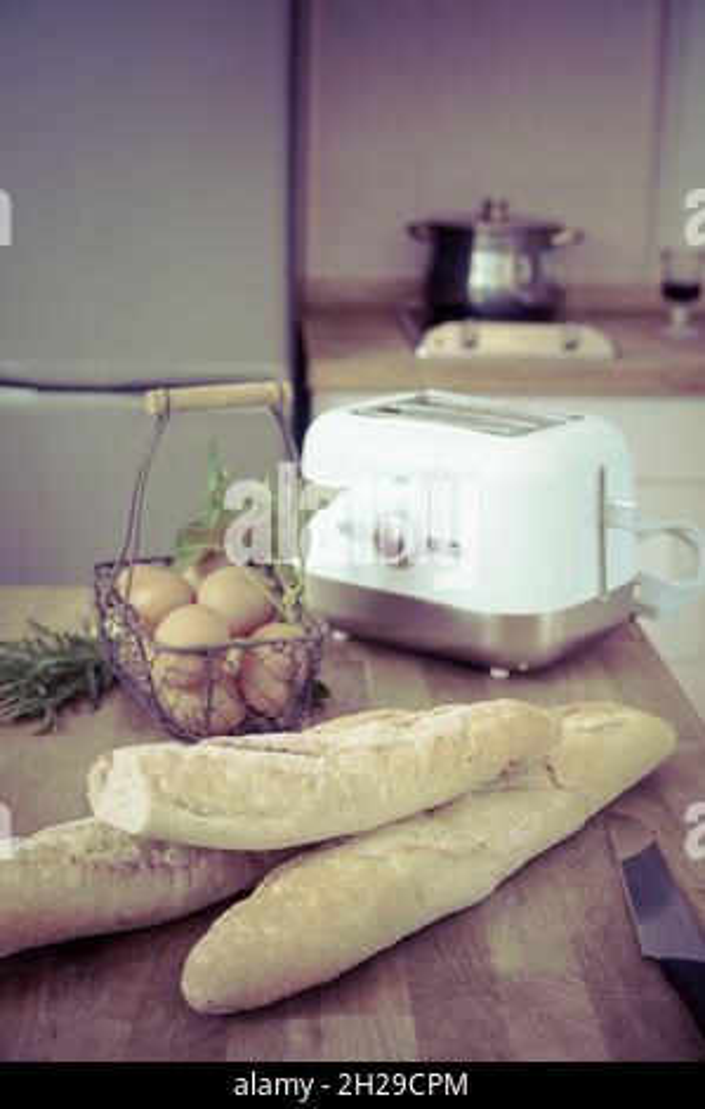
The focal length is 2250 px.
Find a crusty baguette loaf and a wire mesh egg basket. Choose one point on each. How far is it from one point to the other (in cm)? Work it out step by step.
Crusty baguette loaf: at (418, 864), depth ≈ 136.0 cm
Wire mesh egg basket: at (225, 668), depth ≈ 155.7 cm
Gap in the image plane ≈ 16.8 cm
Depth gap = 155.7 - 136.0 = 19.7 cm
Distance = sqrt(gap in the image plane^2 + depth gap^2) = sqrt(16.8^2 + 19.7^2) = 25.9 cm
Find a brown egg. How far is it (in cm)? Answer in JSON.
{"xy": [274, 671], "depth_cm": 156.1}
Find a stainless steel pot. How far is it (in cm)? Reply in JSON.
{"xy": [496, 265], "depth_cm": 292.0}
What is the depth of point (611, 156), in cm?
319.2
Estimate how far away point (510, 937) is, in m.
1.367
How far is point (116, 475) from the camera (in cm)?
270.0
